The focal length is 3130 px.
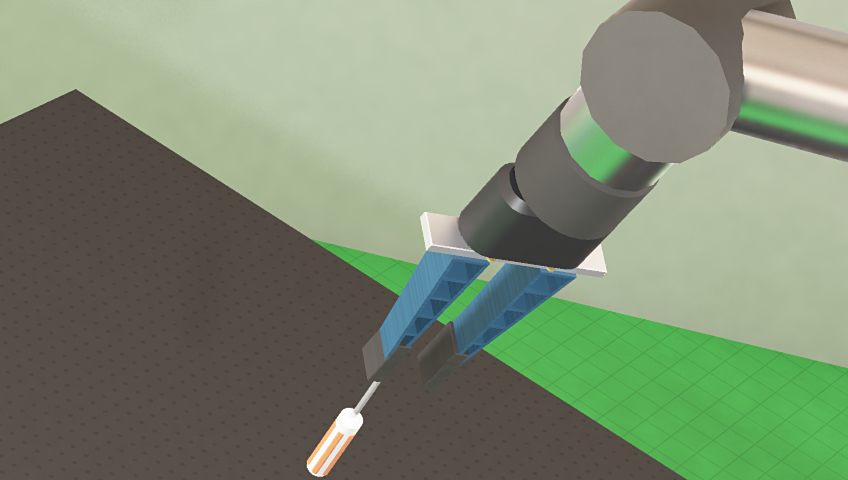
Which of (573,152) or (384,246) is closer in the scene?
(573,152)

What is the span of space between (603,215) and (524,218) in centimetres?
4.1

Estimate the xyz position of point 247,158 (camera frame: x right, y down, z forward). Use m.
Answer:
(-0.225, -0.104, 3.998)

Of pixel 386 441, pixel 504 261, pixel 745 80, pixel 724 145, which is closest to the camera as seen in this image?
pixel 745 80

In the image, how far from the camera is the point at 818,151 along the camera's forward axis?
4.564 ft

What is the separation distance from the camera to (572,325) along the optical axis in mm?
4042

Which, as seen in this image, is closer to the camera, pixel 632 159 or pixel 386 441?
pixel 632 159

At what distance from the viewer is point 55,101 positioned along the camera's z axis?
8.017 feet

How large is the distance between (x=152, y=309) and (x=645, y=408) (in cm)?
175.2

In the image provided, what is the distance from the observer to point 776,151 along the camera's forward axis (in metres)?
3.939

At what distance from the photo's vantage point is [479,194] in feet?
4.926

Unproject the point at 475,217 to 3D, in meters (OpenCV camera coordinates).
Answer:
(0.025, -0.011, 1.500)

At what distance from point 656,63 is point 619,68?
0.019 m

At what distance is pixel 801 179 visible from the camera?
12.990ft

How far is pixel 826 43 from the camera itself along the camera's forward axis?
1.379 m

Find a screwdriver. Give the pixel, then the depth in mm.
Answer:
[338,437], 1661 mm

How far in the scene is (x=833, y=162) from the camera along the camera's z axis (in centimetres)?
394.2

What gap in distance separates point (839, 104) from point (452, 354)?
0.307m
